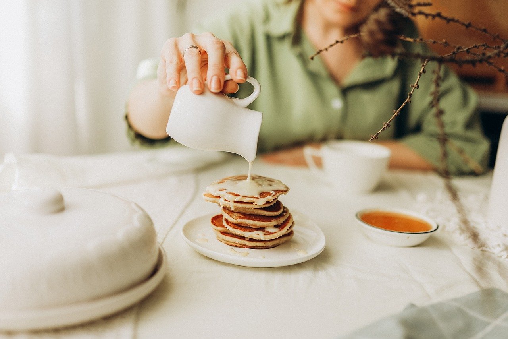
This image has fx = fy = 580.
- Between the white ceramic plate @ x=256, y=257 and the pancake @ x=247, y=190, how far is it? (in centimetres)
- That's roughly 7.7 centimetres.
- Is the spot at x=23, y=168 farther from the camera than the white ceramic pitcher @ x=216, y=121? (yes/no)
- yes
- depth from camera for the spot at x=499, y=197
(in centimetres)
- Its depth is about 77.4 centimetres.
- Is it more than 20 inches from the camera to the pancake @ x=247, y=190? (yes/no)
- yes
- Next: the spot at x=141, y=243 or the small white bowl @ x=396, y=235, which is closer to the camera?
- It looks like the spot at x=141, y=243 is nearer.
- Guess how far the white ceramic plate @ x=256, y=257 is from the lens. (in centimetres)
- Approximately 63.0 centimetres.
